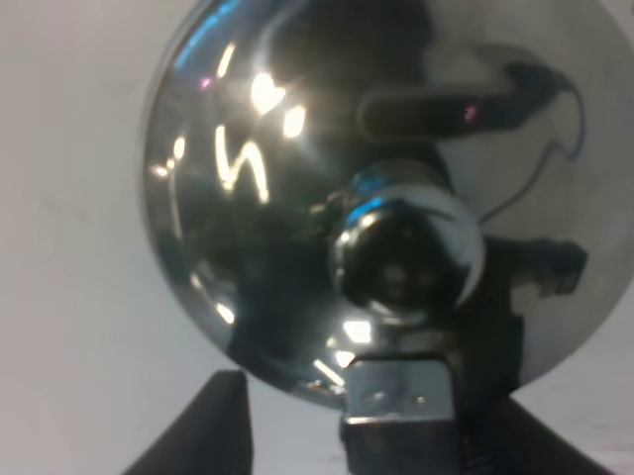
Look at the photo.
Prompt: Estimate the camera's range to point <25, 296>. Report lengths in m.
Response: 0.204

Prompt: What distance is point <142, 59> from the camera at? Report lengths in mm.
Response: 173

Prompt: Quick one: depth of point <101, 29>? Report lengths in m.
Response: 0.171

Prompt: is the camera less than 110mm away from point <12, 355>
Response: No

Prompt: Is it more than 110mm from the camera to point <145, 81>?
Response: Yes

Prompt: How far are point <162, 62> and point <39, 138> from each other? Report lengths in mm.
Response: 47

